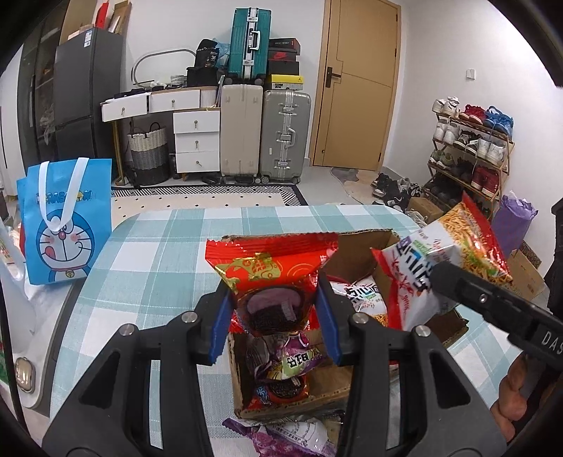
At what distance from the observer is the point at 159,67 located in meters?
1.800

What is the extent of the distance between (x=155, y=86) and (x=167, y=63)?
1.418ft

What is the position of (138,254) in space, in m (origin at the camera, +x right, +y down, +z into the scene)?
(-0.296, 0.073, 0.395)

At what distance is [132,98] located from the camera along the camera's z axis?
1.530m

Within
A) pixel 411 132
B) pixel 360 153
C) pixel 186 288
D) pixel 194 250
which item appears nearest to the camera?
pixel 186 288

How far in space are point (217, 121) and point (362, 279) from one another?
1.955 meters

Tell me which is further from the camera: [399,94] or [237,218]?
[399,94]

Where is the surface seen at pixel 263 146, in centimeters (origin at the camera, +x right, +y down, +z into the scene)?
(-11.6, -72.2, 202.1)

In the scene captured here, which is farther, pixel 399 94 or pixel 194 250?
pixel 399 94

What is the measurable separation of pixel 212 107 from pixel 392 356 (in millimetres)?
2162

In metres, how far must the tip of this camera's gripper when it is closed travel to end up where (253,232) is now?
0.369

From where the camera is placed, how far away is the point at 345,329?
0.070m

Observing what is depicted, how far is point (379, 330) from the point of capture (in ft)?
0.212

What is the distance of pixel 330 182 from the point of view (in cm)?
249.7

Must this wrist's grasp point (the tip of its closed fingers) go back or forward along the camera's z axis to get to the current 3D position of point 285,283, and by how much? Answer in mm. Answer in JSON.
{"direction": "back", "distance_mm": 33}

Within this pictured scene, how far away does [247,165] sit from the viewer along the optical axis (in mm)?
2105

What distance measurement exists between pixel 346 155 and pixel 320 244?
3.250 meters

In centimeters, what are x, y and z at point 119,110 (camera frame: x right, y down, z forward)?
(-157.3, -110.5, 154.3)

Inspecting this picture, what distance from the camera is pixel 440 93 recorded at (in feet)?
5.756

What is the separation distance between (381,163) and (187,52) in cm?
325.8

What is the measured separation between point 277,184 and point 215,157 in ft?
2.274

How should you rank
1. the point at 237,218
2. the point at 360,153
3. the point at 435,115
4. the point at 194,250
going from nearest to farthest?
the point at 194,250 → the point at 237,218 → the point at 435,115 → the point at 360,153

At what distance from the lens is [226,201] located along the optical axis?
181.8 centimetres

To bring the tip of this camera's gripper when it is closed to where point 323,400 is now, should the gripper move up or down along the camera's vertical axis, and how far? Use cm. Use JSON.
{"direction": "down", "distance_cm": 9.4}

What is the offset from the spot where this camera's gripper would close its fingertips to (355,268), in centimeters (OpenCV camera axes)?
(12.8, 4.2, 19.3)

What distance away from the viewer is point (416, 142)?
2399 mm
